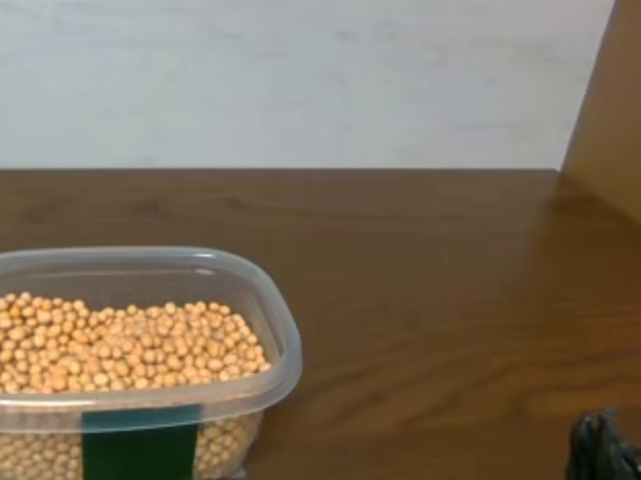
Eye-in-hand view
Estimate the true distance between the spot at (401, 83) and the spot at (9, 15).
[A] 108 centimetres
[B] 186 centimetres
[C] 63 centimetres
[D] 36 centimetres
[D] 36 centimetres
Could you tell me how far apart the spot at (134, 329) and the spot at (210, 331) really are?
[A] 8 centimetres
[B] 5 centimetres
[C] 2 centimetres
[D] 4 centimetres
[D] 4 centimetres
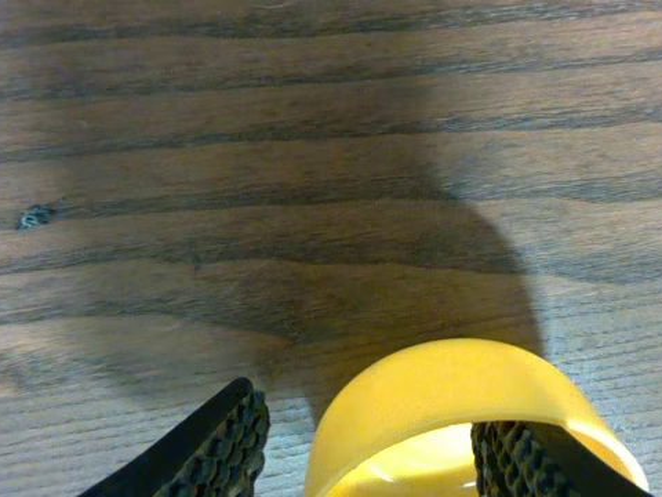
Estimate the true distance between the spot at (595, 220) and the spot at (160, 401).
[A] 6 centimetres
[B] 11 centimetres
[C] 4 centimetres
[B] 11 centimetres
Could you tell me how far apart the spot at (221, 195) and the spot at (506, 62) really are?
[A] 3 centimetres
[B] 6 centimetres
[B] 6 centimetres
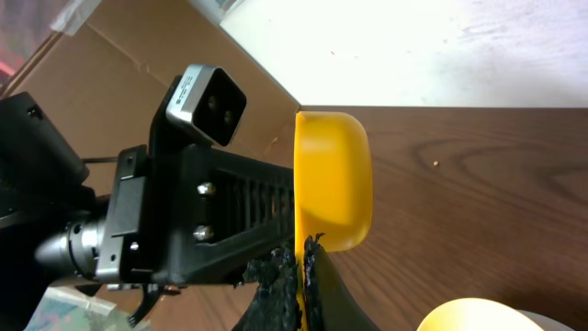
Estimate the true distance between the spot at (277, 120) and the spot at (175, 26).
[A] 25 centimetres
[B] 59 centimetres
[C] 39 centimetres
[C] 39 centimetres
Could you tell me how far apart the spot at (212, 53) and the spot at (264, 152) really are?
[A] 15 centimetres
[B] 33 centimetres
[B] 33 centimetres
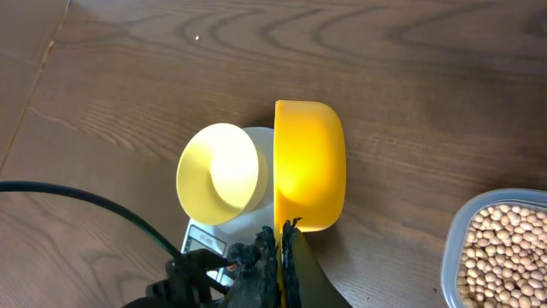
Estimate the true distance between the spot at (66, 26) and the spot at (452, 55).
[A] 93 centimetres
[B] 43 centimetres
[A] 93 centimetres
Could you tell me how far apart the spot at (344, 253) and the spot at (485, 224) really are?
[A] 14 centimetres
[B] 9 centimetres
[A] 14 centimetres
